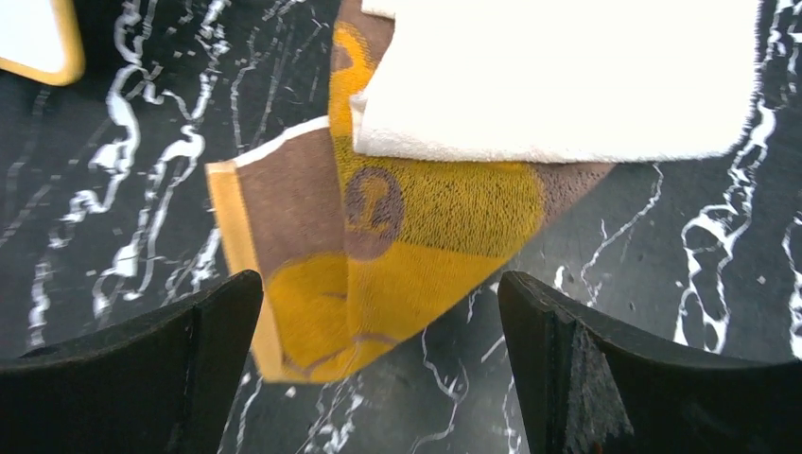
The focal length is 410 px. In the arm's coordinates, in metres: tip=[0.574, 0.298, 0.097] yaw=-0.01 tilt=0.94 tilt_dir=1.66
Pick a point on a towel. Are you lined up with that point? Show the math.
Towel: at (372, 235)
Where the gripper would land if it went straight down: (394, 272)
Offset right in the image ≈ -0.010 m
Offset up in the image ≈ 0.018 m
Image right, in the arm's axes = (cos(yaw), sin(yaw)) = (cos(-0.01), sin(-0.01)) = (1.000, -0.010)
Image up, in the arm's axes = (-sin(yaw), cos(yaw)) = (0.010, 1.000)
Move = offset right × image right + offset up × image up = -0.010 × (1.000, -0.010) + 0.018 × (0.010, 1.000) = (-0.010, 0.018) m
New position = tip + move = (0.574, 0.298) + (-0.010, 0.018) = (0.564, 0.316) m
Distance to move = √((-0.010)² + 0.018²) = 0.021 m
Lined up (within 0.02 m)? 0.021 ≥ 0.02, so no
